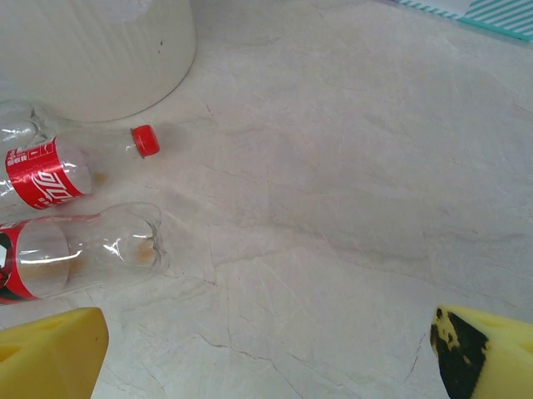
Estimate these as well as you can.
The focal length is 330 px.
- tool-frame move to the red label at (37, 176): 20.2cm to the left, then 3.6cm down, then 19.9cm forward.
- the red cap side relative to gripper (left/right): Left.
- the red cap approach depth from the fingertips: 24.3cm.
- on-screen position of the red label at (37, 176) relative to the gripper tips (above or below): Above.
